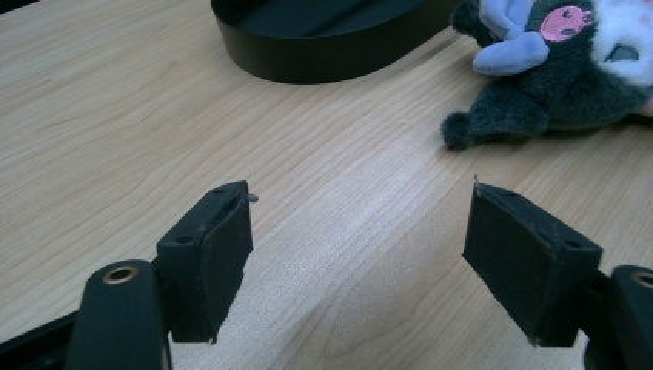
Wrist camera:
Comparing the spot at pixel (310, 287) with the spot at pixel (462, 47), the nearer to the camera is the spot at pixel (310, 287).
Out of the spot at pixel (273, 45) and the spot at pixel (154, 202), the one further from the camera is the spot at pixel (273, 45).
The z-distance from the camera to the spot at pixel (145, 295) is 0.060 meters.
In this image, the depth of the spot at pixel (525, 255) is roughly 0.072 meters.
